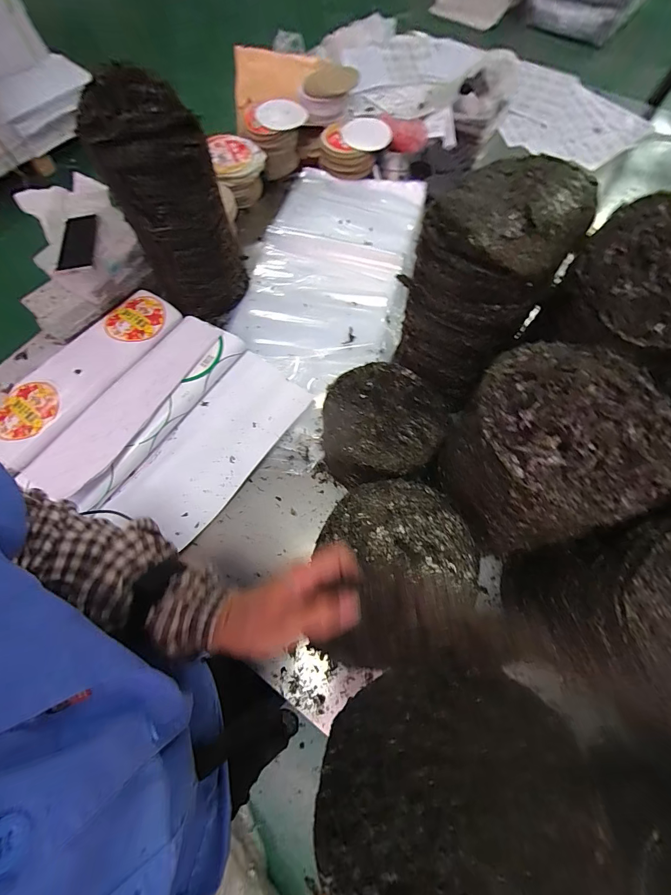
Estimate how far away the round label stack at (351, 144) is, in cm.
101.1
